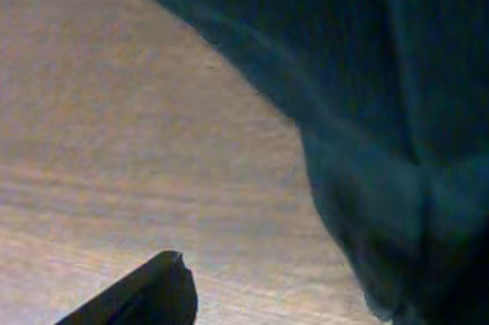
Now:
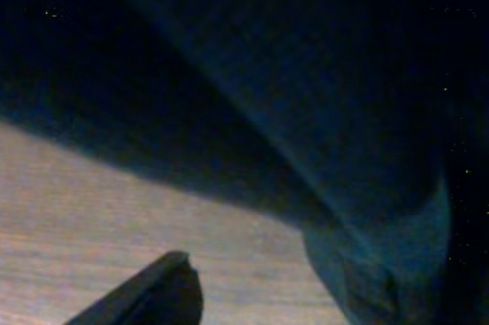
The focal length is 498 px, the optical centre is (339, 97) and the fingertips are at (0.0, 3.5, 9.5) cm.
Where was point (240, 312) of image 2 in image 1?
[259, 241]
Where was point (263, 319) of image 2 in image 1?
[283, 251]
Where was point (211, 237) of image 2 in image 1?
[229, 168]
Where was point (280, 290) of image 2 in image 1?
[301, 224]
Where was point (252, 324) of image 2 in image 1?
[272, 254]
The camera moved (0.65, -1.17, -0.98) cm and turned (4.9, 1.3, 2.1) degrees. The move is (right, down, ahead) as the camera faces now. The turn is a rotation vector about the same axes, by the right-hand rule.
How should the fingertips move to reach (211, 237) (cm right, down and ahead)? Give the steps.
Same point in image 1: (229, 168)
Lens distortion: small
With the camera's turn undone = (229, 168) rotated by (-4.9, -1.3, -2.1) degrees = (219, 217)
Shift in y = 217 - 237 = -20 px
Pixels from centre = 217 - 97 = 120 px
Depth = (focal length * move down - pixels from centre * move ahead) / shift = (498 * (-1.17) - 120 * (-0.98)) / (-20) = (-582.66 - (-117.6)) / (-20) = -465.06 / (-20) = 23.3 cm
Right of the camera = (x - centre x) * depth / focal length = (211 - 339) * 23.3 / 498 = -6.0 cm
Down from the camera = (y - centre y) * depth / focal length = (237 - 97) * 23.3 / 498 = 6.6 cm
Offset = (right, down, depth) - fingertips = (-6.0, 6.6, 23.3) - (0.0, 3.5, 9.5) = (-6.0, 3.1, 13.8) cm
Between the fingers? no
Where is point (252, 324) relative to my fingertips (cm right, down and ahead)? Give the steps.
Same point in image 1: (272, 254)
Lens distortion: small
With the camera's turn undone = (272, 254) rotated by (-4.9, -1.3, -2.1) degrees = (265, 306)
Shift in y = 306 - 324 = -18 px
Pixels from centre = 306 - 97 = 209 px
Depth = (focal length * move down - pixels from centre * move ahead) / shift = (498 * (-1.17) - 209 * (-0.98)) / (-18) = (-582.66 - (-204.82)) / (-18) = -377.84 / (-18) = 21.0 cm
Right of the camera = (x - centre x) * depth / focal length = (252 - 339) * 21.0 / 498 = -3.7 cm
Down from the camera = (y - centre y) * depth / focal length = (324 - 97) * 21.0 / 498 = 9.6 cm
Offset = (right, down, depth) - fingertips = (-3.7, 9.6, 21.0) - (0.0, 3.5, 9.5) = (-3.7, 6.1, 11.5) cm
Between the fingers? no
